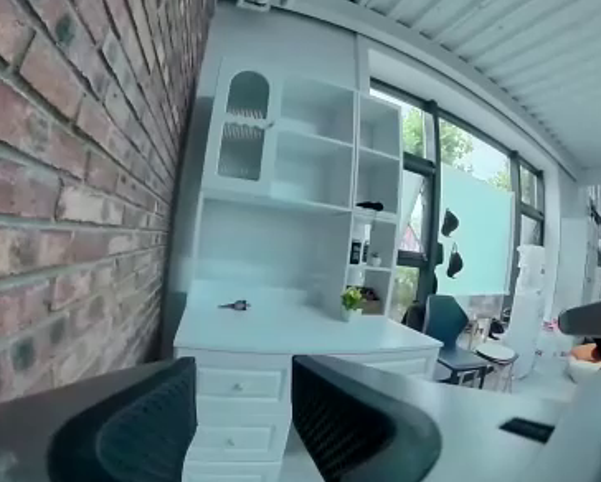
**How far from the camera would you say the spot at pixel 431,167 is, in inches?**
~85.1 inches

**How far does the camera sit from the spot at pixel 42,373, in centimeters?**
~16.9 centimeters

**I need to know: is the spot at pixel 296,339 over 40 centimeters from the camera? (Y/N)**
Y

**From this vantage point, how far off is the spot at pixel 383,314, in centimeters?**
~126.6 centimeters

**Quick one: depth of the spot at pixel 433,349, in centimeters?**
~92.6 centimeters

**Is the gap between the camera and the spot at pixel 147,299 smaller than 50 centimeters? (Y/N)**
N

